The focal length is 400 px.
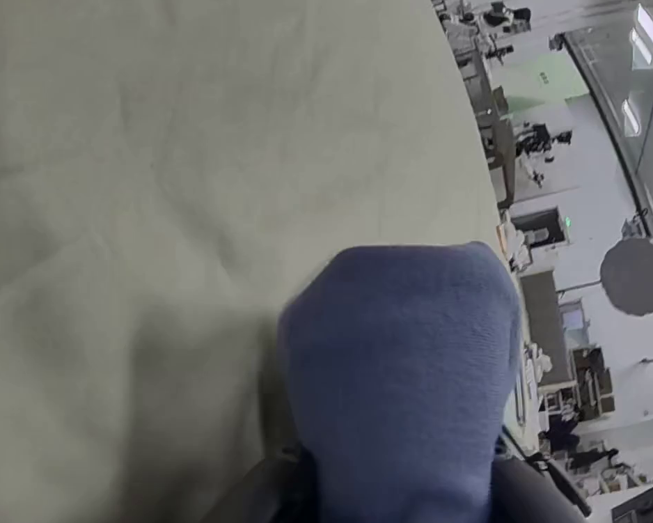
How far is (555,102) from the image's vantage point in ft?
15.458

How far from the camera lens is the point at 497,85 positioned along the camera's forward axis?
196.92 inches

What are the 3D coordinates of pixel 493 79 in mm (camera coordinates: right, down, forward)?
(2491, -2861, 5293)

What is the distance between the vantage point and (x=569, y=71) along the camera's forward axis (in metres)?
4.764

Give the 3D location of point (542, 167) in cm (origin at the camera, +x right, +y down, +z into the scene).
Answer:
(286.8, -129.2, 465.7)

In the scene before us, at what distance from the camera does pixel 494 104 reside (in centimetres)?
490.0

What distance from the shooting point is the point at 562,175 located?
15.498 feet

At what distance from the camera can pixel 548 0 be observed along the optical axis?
540.1 centimetres

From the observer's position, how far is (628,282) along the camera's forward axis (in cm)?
309.2

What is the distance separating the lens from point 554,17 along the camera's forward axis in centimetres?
566.4

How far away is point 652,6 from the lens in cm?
478.7

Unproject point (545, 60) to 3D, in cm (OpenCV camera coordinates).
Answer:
(333.7, -325.1, 504.7)
